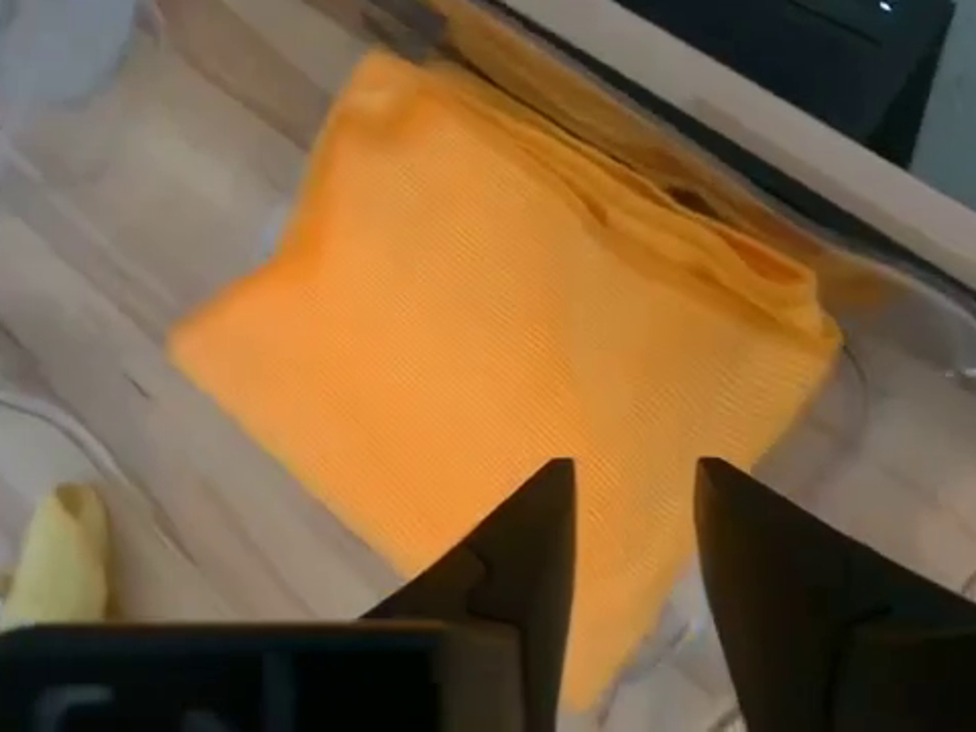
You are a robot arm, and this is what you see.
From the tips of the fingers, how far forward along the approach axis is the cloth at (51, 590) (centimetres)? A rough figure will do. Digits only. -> 14
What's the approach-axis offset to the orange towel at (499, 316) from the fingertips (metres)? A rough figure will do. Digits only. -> 0.12
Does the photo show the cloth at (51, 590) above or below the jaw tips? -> Below.
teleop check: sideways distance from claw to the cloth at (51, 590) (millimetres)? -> 246 to the left
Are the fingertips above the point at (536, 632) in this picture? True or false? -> True.
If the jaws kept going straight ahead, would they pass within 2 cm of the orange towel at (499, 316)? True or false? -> False.
